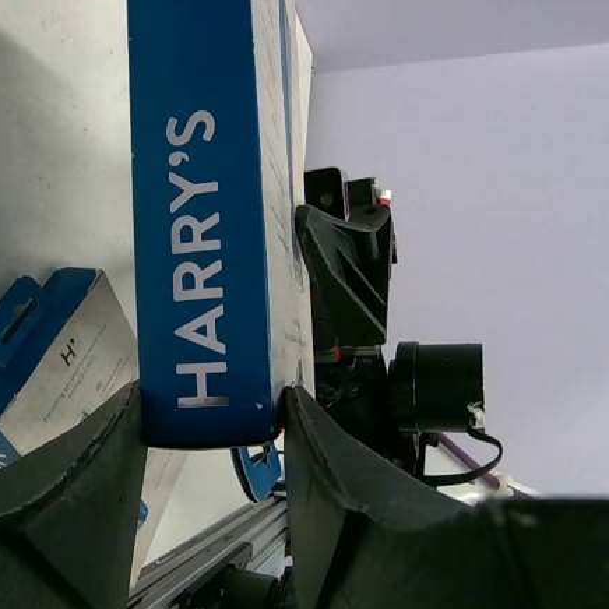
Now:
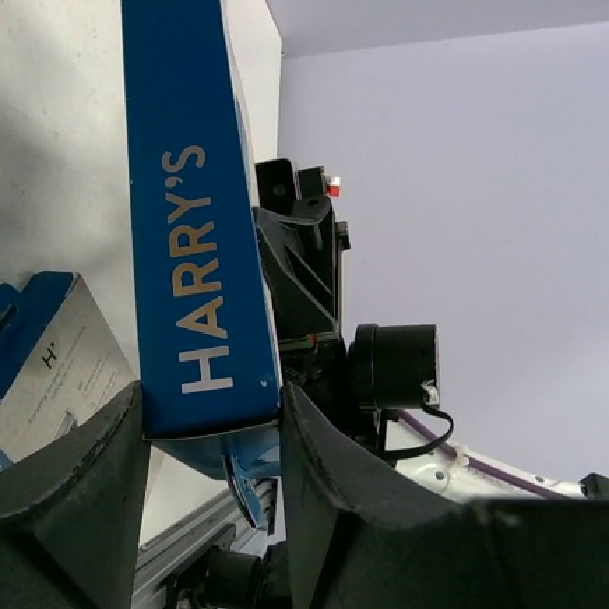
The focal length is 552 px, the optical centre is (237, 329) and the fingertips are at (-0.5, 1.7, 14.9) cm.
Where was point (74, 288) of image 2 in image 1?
[97, 284]
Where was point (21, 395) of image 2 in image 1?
[37, 392]
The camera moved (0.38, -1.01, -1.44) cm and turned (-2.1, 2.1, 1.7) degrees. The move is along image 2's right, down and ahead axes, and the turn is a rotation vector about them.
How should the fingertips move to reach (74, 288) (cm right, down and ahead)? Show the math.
In image 1: (97, 284)
Lens distortion: small
Without the rotation = (97, 284) rotated by (2.1, -2.1, -1.7) degrees = (73, 268)
Shift in y = 268 - 288 = -20 px
Pixels from centre = 268 - 329 = -61 px
Depth = (focal length * move down - pixels from centre * move ahead) / shift = (552 * (-1.01) - (-61) * (-1.44)) / (-20) = (-557.52 - 87.84) / (-20) = -645.36 / (-20) = 32.3 cm
Right of the camera = (x - centre x) * depth / focal length = (74 - 237) * 32.3 / 552 = -9.5 cm
Down from the camera = (y - centre y) * depth / focal length = (288 - 329) * 32.3 / 552 = -2.4 cm
From the fingertips = (right, down, depth) - fingertips = (-9.5, -2.4, 32.3) - (-0.5, 1.7, 14.9) = (-9.0, -4.1, 17.4) cm
Would closing now pinch that exact spot? no
